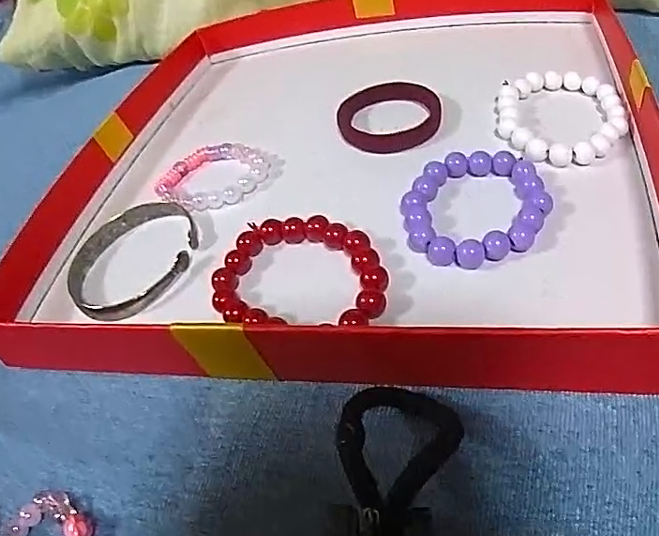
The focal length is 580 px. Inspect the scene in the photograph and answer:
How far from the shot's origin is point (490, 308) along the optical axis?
176 millimetres

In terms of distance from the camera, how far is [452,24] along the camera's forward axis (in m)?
0.33

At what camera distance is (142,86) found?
0.33 meters

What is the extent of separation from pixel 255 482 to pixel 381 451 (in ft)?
0.12

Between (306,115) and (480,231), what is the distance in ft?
0.43

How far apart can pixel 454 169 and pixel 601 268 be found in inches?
2.78

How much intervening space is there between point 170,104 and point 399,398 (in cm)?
26.9

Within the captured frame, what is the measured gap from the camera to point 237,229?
0.24m

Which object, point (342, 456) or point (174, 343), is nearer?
point (342, 456)

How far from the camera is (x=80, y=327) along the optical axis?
0.18 metres

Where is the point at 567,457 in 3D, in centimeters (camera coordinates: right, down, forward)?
(6.3, 4.9, 13.8)

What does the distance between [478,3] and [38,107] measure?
393mm

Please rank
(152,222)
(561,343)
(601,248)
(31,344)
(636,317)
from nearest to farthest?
(561,343) < (636,317) < (601,248) < (31,344) < (152,222)

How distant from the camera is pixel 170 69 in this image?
35.6 centimetres

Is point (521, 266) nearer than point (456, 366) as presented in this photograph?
No

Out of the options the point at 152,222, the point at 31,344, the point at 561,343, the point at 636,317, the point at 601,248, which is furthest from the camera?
the point at 152,222

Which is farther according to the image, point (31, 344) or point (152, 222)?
point (152, 222)

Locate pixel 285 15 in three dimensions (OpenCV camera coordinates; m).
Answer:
(-0.031, -0.171, 0.362)

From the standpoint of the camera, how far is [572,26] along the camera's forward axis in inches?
11.97

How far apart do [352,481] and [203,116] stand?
0.25 meters

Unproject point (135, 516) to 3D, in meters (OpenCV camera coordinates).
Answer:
(-0.062, 0.074, 0.160)

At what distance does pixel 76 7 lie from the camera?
1.344 ft

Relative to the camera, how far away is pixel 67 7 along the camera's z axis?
0.41 m
